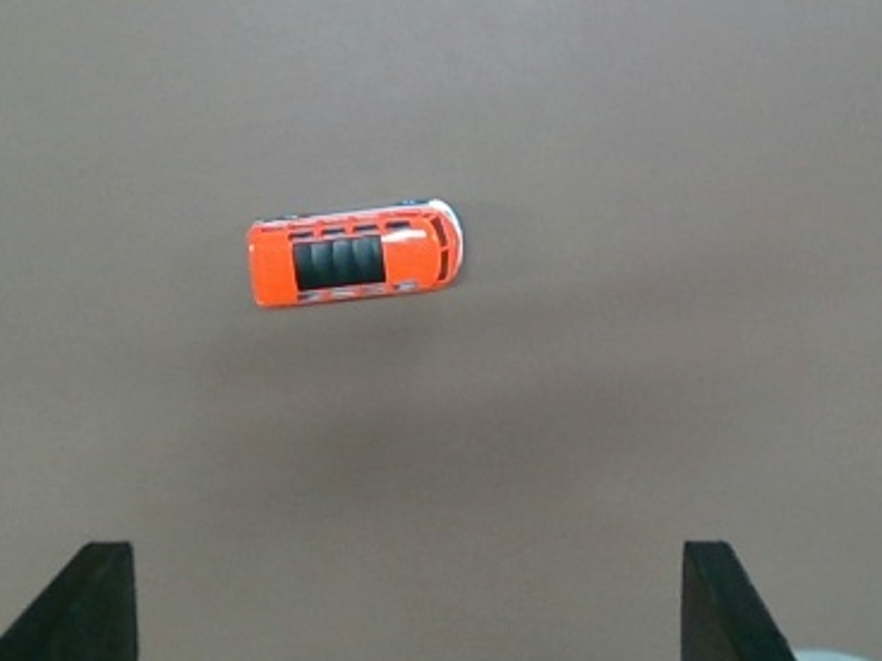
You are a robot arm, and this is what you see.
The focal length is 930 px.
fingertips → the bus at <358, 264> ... 36.1cm
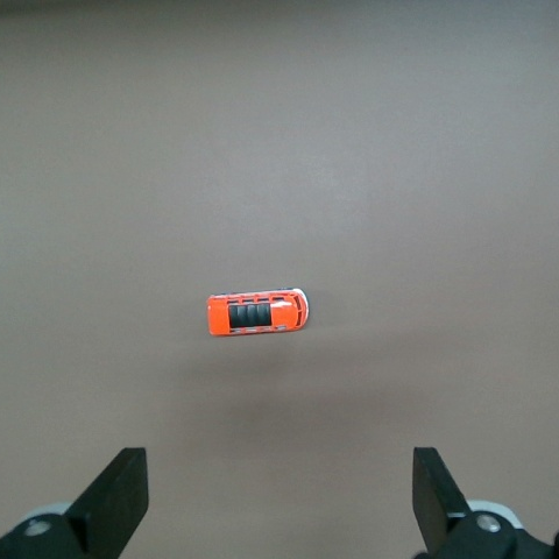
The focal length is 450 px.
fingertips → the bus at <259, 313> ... 38.2cm
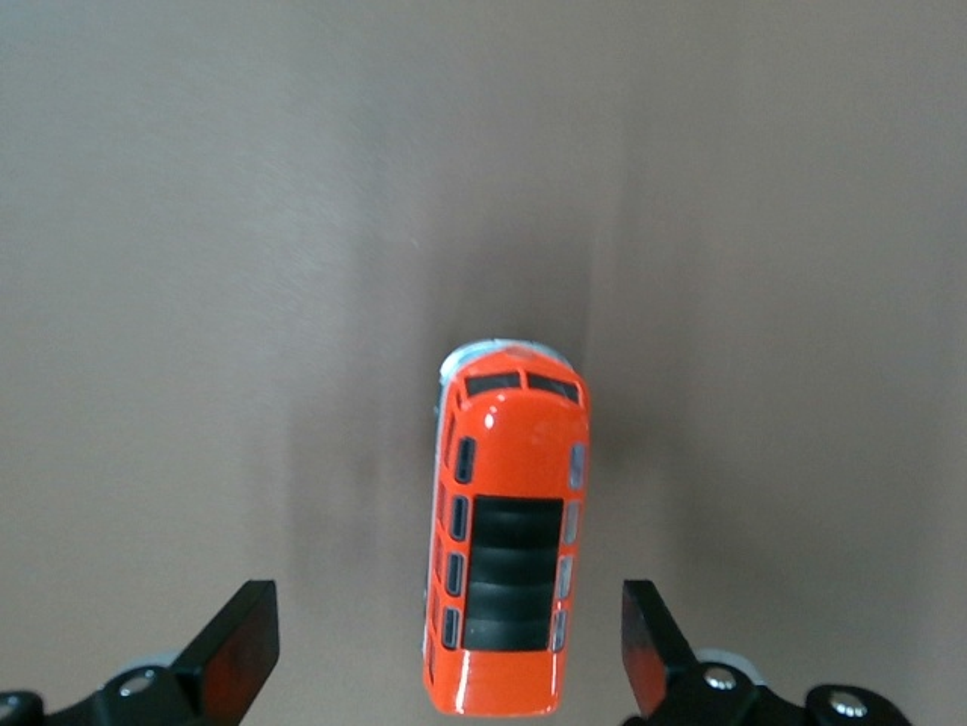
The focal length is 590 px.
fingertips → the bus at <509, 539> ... 2.3cm
